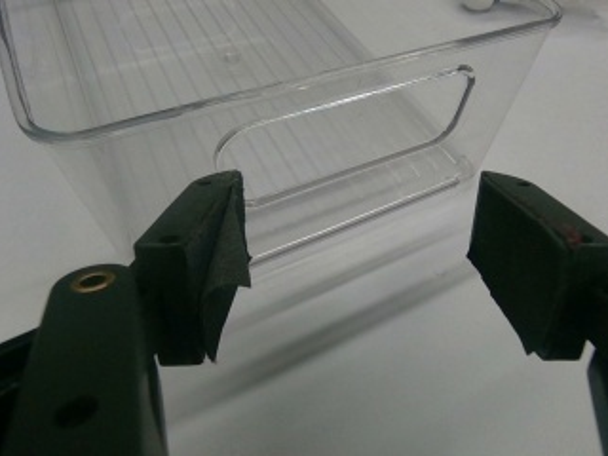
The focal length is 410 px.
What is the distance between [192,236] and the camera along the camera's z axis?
78mm

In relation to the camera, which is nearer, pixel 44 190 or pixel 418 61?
pixel 418 61

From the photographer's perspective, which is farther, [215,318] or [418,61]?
[418,61]

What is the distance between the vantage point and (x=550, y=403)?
0.136 meters

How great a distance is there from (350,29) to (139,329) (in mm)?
251

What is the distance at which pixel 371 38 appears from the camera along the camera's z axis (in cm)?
25.8

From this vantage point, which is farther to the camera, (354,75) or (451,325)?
(451,325)

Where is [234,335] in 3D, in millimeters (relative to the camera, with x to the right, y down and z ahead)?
(-24, 38, 149)

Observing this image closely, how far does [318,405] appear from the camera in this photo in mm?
136

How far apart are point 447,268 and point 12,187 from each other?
0.186 m

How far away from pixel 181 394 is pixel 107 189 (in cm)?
7.3

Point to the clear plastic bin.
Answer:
(251, 114)

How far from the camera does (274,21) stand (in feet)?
0.867

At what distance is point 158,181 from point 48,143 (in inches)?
0.97

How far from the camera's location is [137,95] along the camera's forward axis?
0.721 feet

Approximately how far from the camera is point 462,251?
170 mm

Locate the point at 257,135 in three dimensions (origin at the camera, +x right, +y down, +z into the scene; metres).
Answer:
(-0.022, -0.045, 0.204)

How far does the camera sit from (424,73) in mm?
121
